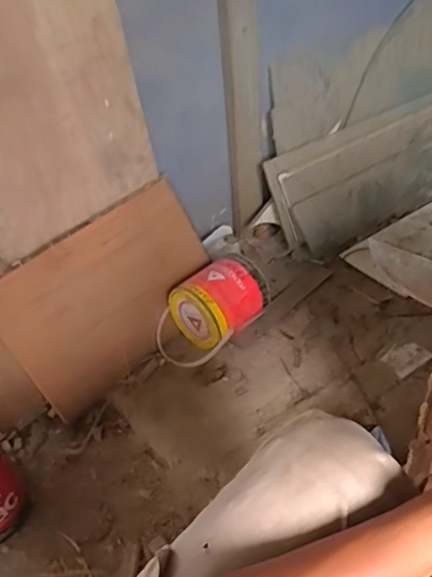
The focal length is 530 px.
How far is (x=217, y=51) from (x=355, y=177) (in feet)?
1.466

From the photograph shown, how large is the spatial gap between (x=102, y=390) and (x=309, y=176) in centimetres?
70.9

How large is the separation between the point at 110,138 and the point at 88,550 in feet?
2.500

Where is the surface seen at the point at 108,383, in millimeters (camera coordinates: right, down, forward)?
(-217, 194, 1060)

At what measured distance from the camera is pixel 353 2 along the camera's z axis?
1.314 metres

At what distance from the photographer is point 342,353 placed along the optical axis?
1.073 m

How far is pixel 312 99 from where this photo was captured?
4.290 feet

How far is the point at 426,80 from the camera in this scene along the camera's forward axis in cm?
150.2

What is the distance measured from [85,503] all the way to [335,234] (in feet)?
2.796

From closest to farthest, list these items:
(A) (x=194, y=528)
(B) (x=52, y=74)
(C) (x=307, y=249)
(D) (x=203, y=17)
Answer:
1. (A) (x=194, y=528)
2. (B) (x=52, y=74)
3. (D) (x=203, y=17)
4. (C) (x=307, y=249)

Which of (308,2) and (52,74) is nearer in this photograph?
(52,74)

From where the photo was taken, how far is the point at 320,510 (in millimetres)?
348

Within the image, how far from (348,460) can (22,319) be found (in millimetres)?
739

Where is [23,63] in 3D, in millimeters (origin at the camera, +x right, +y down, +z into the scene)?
(-292, -337, 865)

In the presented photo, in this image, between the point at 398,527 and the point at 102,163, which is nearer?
the point at 398,527

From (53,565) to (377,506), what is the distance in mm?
636

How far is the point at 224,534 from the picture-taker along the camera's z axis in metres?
0.356

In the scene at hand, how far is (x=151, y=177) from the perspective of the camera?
1147 mm

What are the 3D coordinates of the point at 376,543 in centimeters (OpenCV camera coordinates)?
(10.4, 16.5, 32.0)

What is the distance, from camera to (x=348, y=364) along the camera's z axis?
3.443ft

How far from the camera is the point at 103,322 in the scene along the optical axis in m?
1.038

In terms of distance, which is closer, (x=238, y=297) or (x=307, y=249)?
(x=238, y=297)

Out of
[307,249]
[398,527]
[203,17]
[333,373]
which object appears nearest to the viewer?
[398,527]
